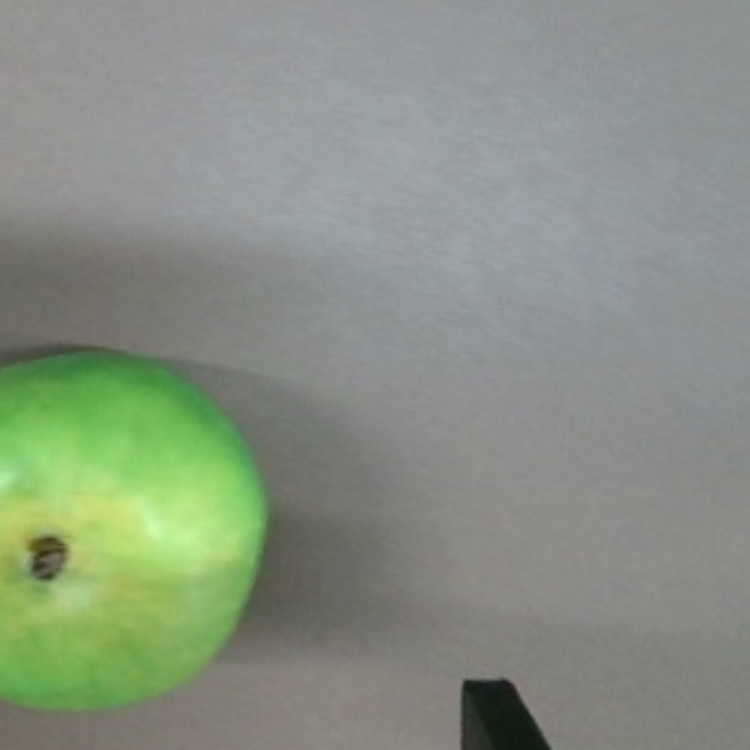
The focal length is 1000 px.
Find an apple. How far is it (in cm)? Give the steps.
Location: (86, 503)
Edge pixels: (56, 711), (107, 352)
Apparent span = sqrt((107 - 56)^2 + (711 - 352)^2) = 363 px
Real span ≈ 7.6 cm
Distance from the camera = focal length * real span / apparent span = 1000 * 7.6 / 363 = 20.9 cm
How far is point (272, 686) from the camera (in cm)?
26.5
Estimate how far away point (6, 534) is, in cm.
19.6
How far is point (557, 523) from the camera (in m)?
0.261
